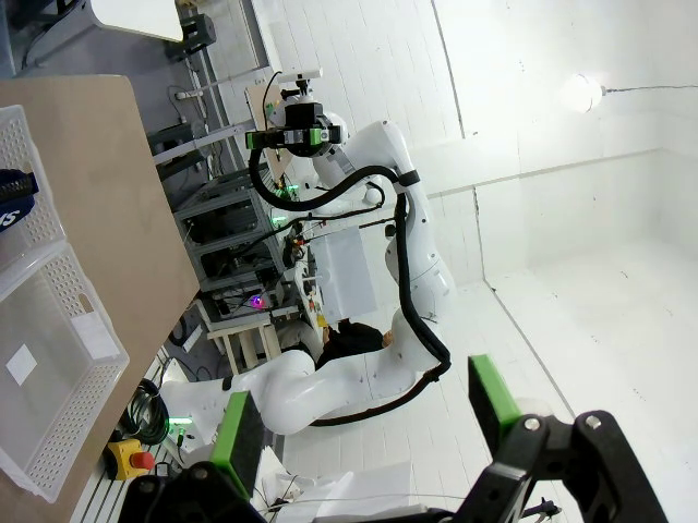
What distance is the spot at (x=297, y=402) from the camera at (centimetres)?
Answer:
It's about 80.7 centimetres away.
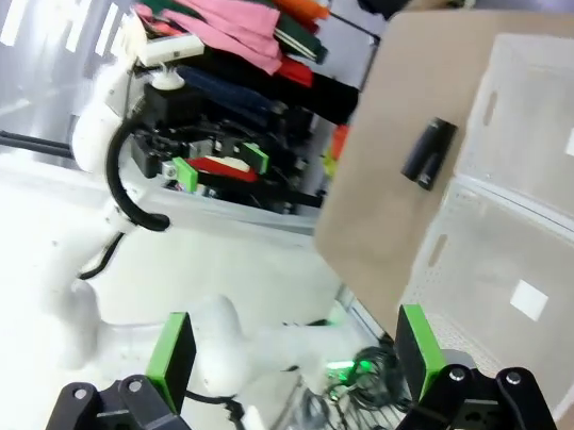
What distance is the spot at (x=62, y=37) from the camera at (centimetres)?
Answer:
It's about 341.5 centimetres away.
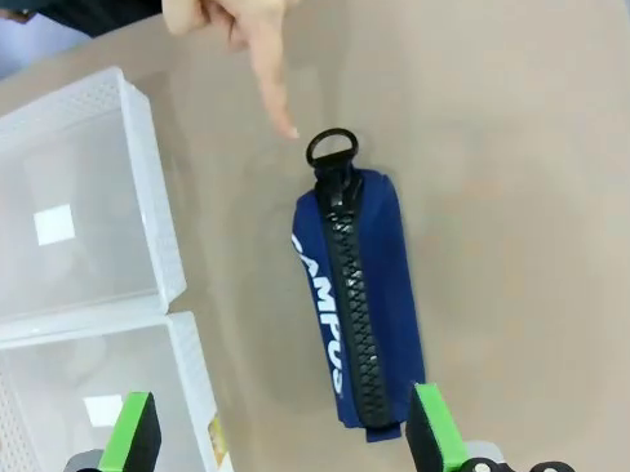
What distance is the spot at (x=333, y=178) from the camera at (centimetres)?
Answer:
It's about 32.9 centimetres away.
